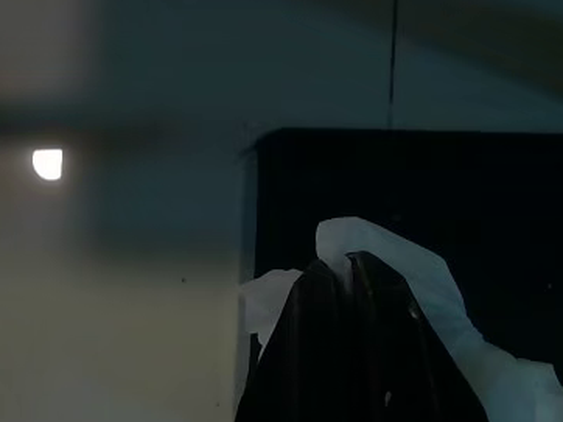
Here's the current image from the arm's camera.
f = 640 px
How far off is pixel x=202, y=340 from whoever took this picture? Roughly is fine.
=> Roughly 67 cm
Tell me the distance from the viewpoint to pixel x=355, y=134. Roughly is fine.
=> Roughly 66 cm
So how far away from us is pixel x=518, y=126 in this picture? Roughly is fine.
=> Roughly 63 cm
